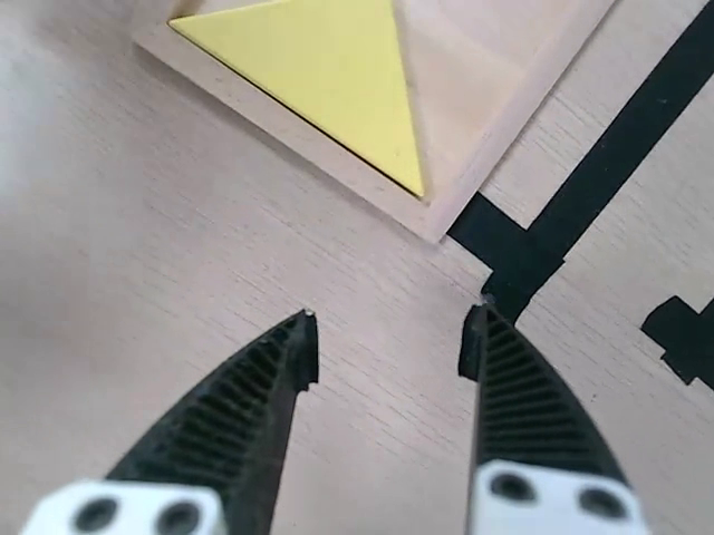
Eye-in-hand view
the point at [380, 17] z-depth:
16.5 centimetres
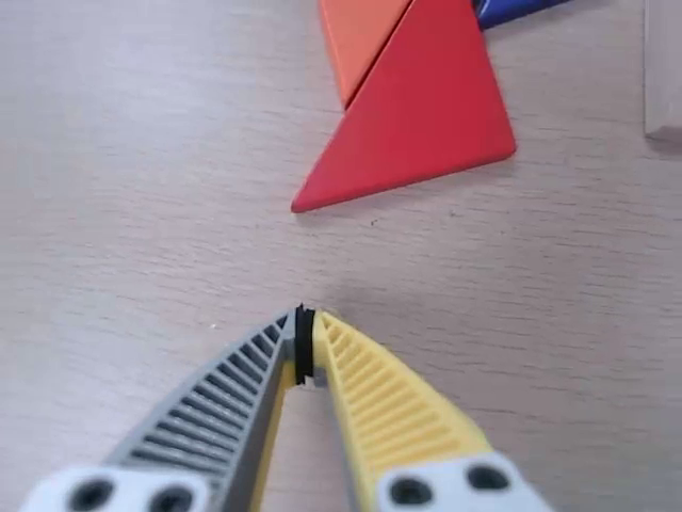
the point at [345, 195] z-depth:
14.3 centimetres
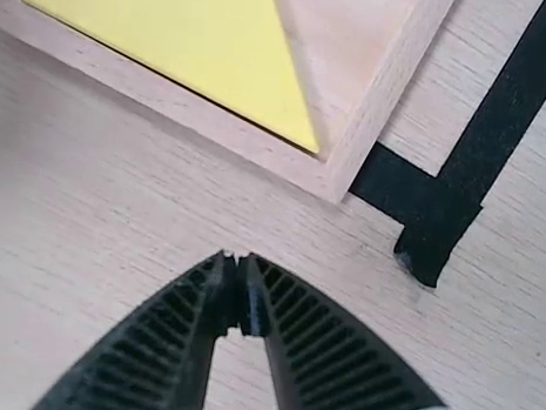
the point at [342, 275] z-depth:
18.1 centimetres
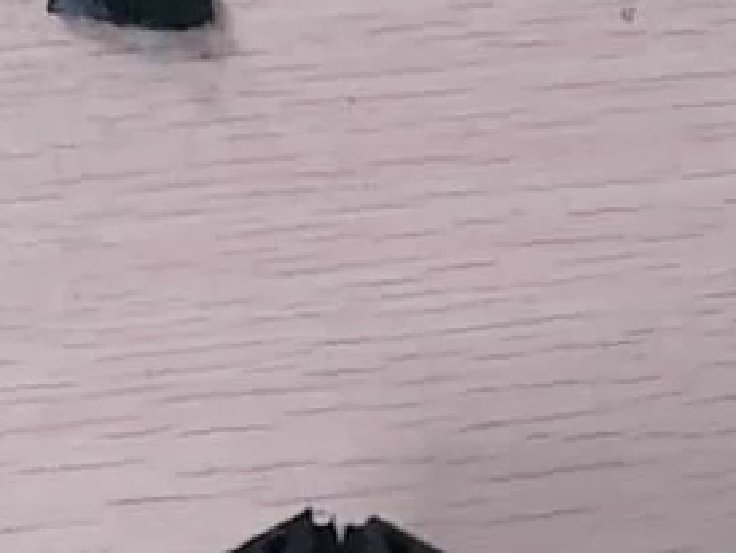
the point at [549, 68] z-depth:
14.5 centimetres
